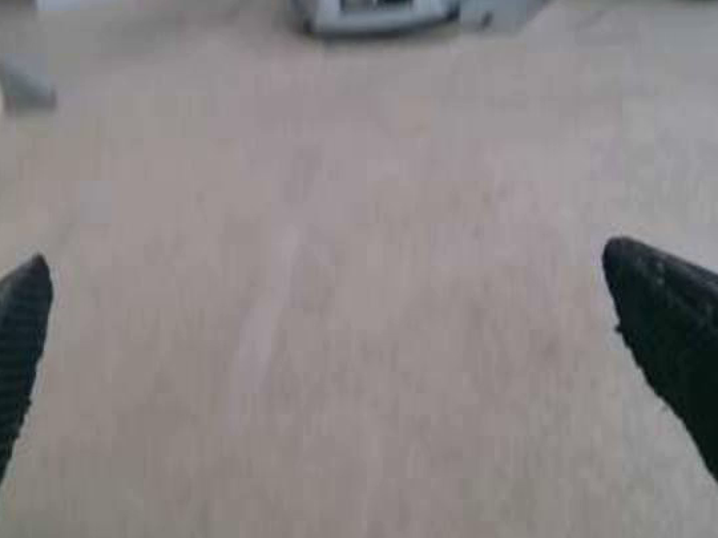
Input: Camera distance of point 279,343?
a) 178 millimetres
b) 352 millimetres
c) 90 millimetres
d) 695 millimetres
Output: d
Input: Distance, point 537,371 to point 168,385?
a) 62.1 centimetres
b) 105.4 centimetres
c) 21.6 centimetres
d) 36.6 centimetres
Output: d
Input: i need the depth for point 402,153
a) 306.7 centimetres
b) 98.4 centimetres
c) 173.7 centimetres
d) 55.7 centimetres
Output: b
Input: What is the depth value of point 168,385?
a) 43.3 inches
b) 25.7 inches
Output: b
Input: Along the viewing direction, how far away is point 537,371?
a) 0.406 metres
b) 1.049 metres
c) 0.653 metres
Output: c
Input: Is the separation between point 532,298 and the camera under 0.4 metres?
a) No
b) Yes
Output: a
